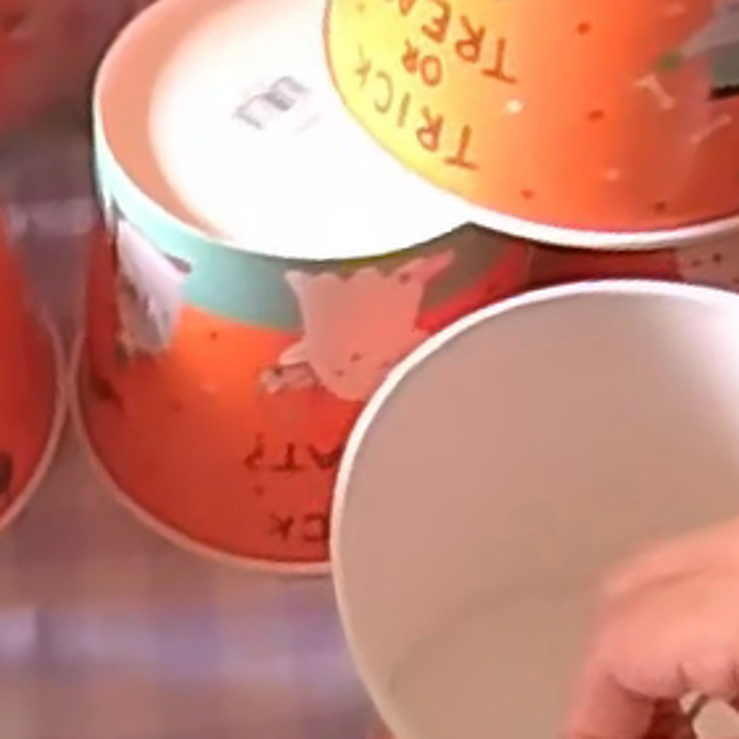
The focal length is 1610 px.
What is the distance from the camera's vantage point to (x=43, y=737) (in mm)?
496

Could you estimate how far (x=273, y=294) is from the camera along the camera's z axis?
449 mm

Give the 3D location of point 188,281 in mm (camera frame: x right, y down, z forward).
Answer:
(-52, -25, 460)

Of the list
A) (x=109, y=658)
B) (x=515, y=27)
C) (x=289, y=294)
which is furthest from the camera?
(x=109, y=658)

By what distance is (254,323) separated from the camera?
0.461 m

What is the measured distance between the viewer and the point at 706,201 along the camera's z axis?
446 millimetres

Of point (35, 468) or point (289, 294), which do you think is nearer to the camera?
point (289, 294)

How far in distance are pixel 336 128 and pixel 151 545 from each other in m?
0.155

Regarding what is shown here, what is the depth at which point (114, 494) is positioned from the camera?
1.780ft

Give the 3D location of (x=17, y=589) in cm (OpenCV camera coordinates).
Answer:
(-11.4, 7.1, 52.5)

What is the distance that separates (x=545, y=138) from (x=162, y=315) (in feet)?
0.412

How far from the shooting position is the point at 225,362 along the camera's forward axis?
478 millimetres

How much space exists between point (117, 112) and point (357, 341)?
10.0 cm

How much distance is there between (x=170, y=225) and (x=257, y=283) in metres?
0.030

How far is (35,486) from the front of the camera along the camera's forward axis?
55.0cm

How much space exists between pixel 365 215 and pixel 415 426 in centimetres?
7.1

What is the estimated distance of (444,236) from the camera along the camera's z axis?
449mm

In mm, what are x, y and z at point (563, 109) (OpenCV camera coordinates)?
(50, -67, 419)

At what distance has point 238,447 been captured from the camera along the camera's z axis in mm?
499

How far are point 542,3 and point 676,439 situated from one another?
121mm

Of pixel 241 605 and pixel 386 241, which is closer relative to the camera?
pixel 386 241

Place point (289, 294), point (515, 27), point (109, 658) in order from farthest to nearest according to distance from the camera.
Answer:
point (109, 658), point (289, 294), point (515, 27)
